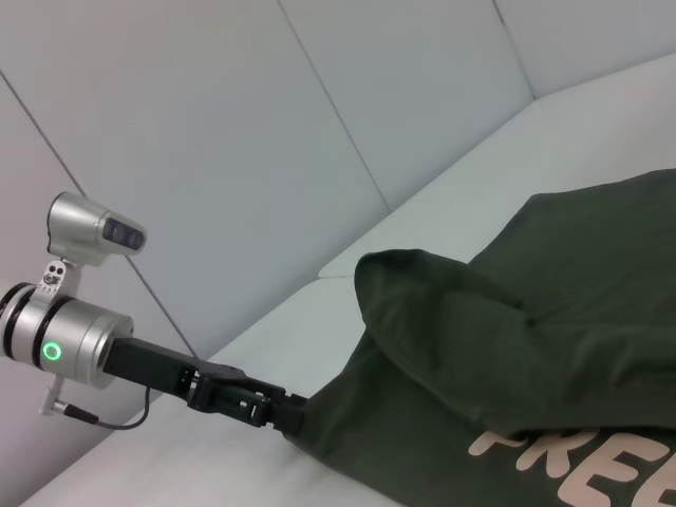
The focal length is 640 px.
Query: how much further back is the pale wall seen at (317, 126) compared to the spot at (604, 259)
Result: 45.2 cm
Query: i need the depth for the spot at (88, 391)
Result: 79.2 cm
Query: Is it more than 60 cm from the camera to the spot at (424, 21)?
Result: Yep
Query: Which is more close to camera, the spot at (256, 20) or the spot at (81, 82)?
Result: The spot at (81, 82)
Query: What's the distance between the spot at (256, 20) and the pale wall seen at (317, 126)?
Result: 17.2 cm
Query: Is the spot at (304, 106) nearer than 70 cm to the camera or not?
Result: Nope
Query: How far does the spot at (142, 296) lie from the point of view of this shot?
Result: 83.0 cm
